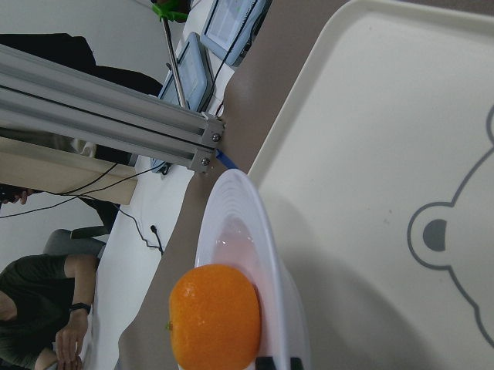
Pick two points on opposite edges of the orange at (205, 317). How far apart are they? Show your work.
Actual span ≈ 5.3 cm
Opposite edges: (170, 317), (259, 317)
Apparent span = 259 − 170 = 89 px
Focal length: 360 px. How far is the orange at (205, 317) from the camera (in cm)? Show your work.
Distance from the camera = focal length × actual span ÷ apparent span = 360 × 5.3 ÷ 89 = 21.4 cm
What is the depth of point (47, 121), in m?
0.352
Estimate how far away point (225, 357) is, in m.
0.193
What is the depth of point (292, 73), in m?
0.332
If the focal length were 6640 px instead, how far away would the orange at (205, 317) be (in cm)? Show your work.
Distance from the camera = focal length × actual span ÷ apparent span = 6640 × 5.3 ÷ 89 = 395.4 cm
